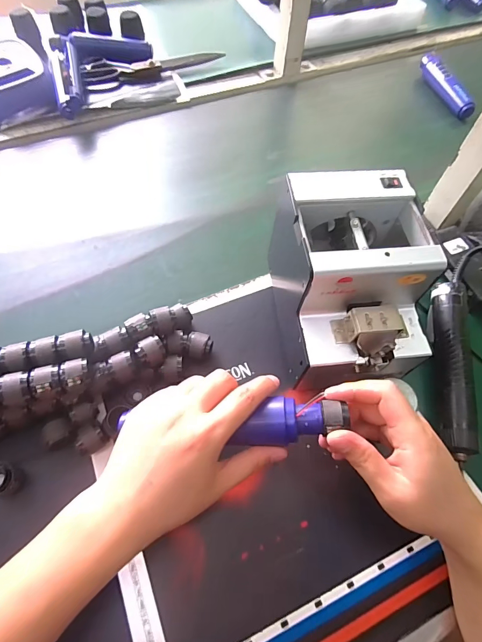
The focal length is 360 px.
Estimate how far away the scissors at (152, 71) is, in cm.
68.0
